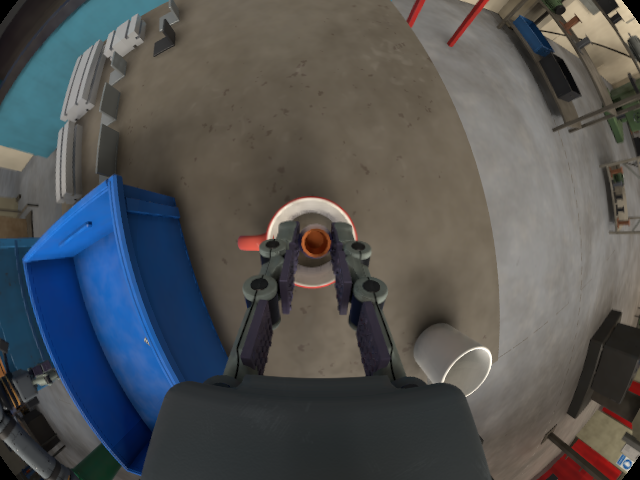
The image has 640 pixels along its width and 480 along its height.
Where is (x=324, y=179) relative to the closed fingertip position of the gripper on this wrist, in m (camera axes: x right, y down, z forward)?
(0.009, -0.084, 0.151)

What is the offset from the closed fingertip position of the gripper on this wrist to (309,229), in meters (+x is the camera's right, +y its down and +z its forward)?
(-0.003, -0.013, -0.012)

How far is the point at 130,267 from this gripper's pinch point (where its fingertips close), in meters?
0.170

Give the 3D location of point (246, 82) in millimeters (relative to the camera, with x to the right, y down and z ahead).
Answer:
(-111, -238, 283)

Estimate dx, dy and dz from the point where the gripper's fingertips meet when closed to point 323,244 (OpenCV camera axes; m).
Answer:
(0.005, -0.004, 0.018)

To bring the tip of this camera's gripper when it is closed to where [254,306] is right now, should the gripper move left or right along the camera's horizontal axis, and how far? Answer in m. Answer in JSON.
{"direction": "left", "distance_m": 0.022}

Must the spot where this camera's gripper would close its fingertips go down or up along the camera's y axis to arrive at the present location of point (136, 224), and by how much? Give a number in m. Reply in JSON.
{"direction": "up", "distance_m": 0.023}

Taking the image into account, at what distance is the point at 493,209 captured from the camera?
1210 mm

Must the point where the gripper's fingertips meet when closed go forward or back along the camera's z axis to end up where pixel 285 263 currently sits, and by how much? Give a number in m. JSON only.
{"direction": "back", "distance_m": 0.030}

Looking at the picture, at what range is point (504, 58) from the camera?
119.6cm

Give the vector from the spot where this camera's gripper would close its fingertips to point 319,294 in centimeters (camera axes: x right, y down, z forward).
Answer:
(0.2, 6.4, 15.5)

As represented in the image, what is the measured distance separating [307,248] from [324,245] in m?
0.013

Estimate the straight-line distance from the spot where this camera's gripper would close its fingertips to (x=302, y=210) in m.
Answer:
0.122

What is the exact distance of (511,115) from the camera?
1.205 m

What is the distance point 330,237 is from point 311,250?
0.065ft

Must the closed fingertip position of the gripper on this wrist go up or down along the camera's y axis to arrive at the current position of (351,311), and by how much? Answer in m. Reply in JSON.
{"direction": "down", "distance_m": 0.026}

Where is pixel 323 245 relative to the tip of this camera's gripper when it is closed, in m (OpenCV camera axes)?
(0.005, -0.003, 0.013)

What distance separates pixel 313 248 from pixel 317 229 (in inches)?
1.78

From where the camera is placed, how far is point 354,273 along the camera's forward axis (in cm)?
10.7

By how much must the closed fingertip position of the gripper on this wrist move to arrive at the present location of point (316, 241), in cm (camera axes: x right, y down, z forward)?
(0.0, -0.6, 3.0)
